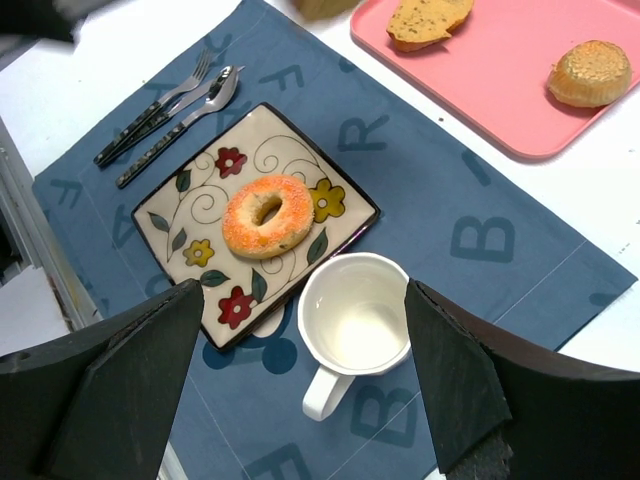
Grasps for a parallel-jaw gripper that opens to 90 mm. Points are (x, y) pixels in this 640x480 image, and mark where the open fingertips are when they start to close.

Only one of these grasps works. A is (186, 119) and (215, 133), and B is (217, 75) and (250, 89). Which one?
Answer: B

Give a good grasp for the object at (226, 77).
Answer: [[205, 86], [241, 105]]

